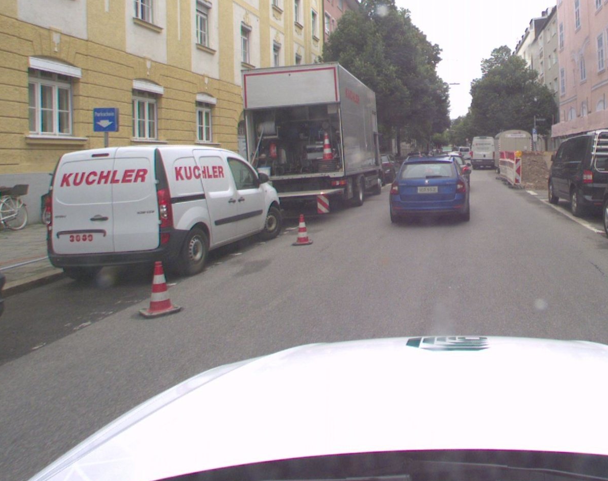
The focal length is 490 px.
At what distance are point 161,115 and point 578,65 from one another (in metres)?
25.0

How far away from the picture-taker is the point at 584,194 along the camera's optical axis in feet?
31.8

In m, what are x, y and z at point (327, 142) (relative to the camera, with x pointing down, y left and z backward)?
(-2.50, -0.62, -13.05)

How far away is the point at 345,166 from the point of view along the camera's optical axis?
12832mm

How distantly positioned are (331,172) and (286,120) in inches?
134

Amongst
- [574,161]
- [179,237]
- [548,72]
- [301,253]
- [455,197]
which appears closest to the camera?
[179,237]

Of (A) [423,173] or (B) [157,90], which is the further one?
(B) [157,90]

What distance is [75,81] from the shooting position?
14641 mm

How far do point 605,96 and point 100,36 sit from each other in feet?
74.9

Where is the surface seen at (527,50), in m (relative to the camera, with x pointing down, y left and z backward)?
(-23.89, -28.47, -56.90)

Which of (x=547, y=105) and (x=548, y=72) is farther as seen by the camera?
(x=548, y=72)

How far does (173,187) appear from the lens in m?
7.07

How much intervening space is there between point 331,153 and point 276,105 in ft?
6.15

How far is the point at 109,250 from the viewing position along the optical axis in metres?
7.22

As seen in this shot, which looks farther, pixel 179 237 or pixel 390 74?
pixel 390 74

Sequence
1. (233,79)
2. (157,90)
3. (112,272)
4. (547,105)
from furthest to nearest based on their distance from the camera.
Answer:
(547,105), (233,79), (157,90), (112,272)

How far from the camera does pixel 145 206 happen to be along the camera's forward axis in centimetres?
703

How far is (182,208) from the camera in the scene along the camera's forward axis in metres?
7.21

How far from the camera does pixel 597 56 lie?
77.5 ft

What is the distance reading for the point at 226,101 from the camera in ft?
72.5

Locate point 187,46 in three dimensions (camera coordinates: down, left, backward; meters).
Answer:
(-7.08, 4.18, -19.11)

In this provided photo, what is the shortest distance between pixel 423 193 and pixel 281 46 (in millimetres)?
20880

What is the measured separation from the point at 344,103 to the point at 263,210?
4558 millimetres
